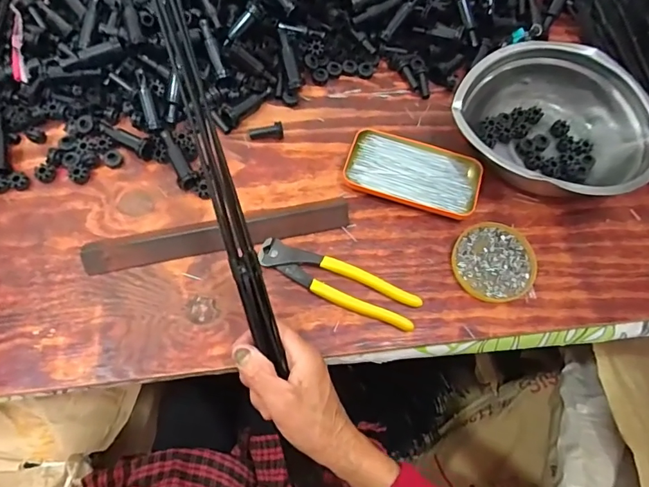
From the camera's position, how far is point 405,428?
110.2cm

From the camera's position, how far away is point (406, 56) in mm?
574

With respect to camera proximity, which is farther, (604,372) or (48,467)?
(48,467)

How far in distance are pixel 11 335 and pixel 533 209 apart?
21.42 inches

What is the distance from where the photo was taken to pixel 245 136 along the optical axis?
521 mm

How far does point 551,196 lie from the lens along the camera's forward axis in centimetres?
50.2

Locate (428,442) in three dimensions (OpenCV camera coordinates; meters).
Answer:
(0.238, 0.456, 1.048)

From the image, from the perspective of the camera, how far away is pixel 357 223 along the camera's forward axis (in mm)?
487

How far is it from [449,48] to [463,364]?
0.77 meters

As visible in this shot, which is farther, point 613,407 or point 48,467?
point 48,467

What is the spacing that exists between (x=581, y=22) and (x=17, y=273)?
74.4cm

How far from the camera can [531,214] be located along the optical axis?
504mm

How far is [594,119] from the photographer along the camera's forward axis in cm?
53.5

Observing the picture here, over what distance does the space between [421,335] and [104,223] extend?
0.34 meters

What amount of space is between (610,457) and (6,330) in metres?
0.72

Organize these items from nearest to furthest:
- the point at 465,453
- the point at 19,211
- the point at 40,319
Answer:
the point at 40,319
the point at 19,211
the point at 465,453

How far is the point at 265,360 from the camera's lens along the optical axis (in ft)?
1.25

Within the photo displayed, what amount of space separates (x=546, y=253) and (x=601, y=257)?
5.8 centimetres

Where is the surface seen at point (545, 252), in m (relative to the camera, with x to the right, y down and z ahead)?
(0.238, 0.010, 0.493)

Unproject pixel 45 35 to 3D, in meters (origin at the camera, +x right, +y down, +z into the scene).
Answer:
(-0.319, -0.237, 0.522)

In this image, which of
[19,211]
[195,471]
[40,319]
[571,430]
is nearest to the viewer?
[40,319]

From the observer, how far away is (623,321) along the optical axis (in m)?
0.48

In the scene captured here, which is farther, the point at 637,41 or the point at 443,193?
the point at 637,41
